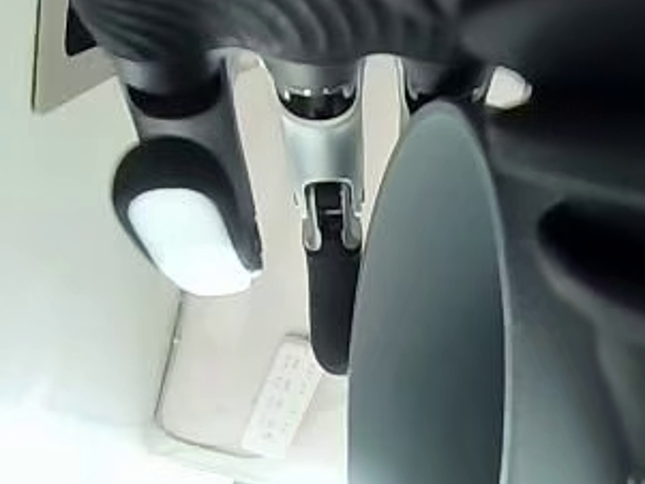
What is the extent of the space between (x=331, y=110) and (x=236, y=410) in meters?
0.862

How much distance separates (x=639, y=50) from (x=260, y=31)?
2.16 inches

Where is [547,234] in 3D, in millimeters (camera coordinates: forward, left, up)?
(69, -25, 1)

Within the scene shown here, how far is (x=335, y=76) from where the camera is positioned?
134 millimetres

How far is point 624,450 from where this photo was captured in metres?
0.079

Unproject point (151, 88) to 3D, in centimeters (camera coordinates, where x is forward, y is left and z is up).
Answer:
(11.3, 2.6, 2.4)

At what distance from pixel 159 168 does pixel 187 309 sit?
2.648 feet

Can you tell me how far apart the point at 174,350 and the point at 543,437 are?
884mm

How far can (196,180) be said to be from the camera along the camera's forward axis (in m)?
0.117

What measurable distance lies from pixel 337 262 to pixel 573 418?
0.320 feet

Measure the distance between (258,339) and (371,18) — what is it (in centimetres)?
83.9

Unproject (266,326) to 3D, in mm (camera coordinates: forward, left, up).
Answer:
(893, 70, -114)

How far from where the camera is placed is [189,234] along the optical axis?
0.123 m

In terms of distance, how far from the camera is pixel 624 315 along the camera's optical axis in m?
0.056

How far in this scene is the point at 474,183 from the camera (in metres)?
0.139

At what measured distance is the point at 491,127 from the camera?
0.238 ft

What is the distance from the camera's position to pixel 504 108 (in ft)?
0.234

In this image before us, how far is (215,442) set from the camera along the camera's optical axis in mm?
985
